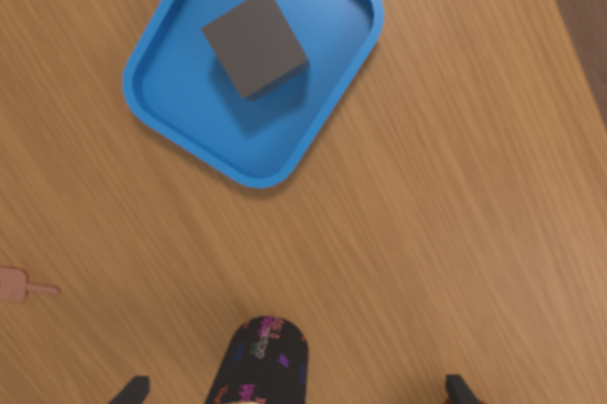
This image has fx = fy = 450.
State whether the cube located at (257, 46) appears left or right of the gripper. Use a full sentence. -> The side of the gripper that the cube located at (257, 46) is on is the left.
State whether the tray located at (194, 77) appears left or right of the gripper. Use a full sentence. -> The side of the gripper that the tray located at (194, 77) is on is the left.
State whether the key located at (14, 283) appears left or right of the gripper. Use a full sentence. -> The side of the gripper that the key located at (14, 283) is on is the left.
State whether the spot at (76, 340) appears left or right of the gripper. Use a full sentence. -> The side of the gripper that the spot at (76, 340) is on is the left.
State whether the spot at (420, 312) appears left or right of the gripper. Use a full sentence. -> The side of the gripper that the spot at (420, 312) is on is the right.
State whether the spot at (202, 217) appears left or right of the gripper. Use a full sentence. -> The side of the gripper that the spot at (202, 217) is on is the left.
